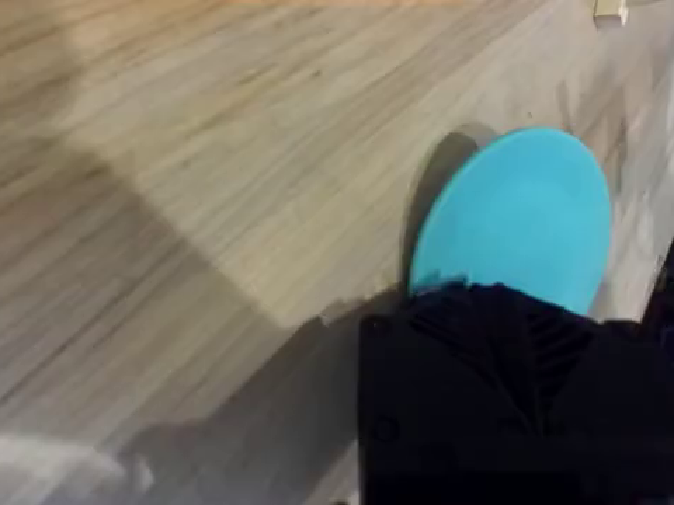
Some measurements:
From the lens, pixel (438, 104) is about 19.6 centimetres away.
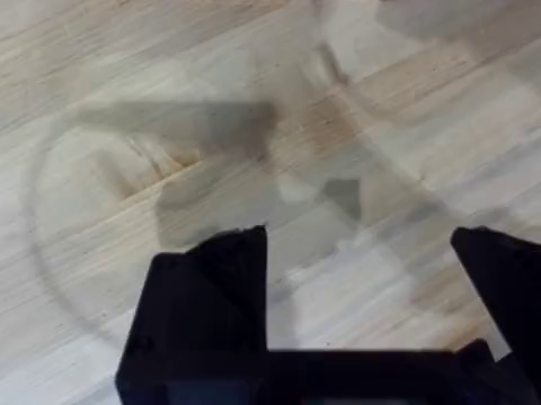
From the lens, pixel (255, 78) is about 37.9 centimetres away.
